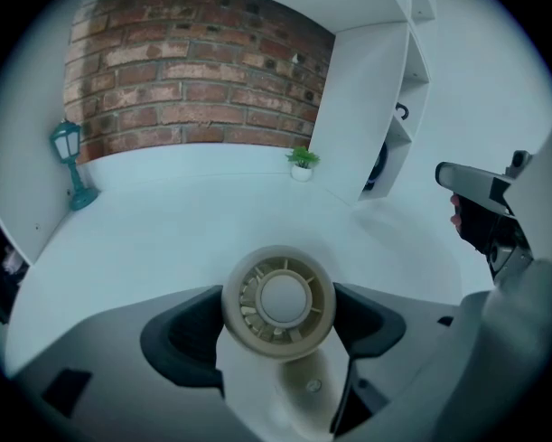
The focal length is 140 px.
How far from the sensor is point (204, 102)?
28.4 centimetres

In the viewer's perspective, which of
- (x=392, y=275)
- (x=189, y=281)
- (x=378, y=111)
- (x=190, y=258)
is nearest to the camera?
(x=189, y=281)

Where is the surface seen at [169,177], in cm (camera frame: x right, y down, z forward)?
(-27.3, -11.0, 29.1)

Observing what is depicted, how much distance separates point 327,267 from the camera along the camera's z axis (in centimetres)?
18.4

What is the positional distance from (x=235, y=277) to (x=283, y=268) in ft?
0.11

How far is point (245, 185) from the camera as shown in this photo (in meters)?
0.33

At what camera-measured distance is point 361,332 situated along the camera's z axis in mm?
63

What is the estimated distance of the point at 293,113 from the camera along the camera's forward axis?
0.42 meters

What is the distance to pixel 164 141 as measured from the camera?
29.3 centimetres

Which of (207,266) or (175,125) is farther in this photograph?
(175,125)

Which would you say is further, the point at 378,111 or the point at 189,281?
the point at 378,111

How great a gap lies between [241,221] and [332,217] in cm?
19.2

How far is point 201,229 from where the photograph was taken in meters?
0.20

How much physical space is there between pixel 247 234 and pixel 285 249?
0.12 metres

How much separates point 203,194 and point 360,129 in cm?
40.4

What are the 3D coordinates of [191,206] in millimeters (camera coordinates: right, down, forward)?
(-157, -27, 232)

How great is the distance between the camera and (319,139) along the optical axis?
0.39 m

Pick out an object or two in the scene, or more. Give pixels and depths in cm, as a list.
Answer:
- beige fan (278, 302): 7.8 cm
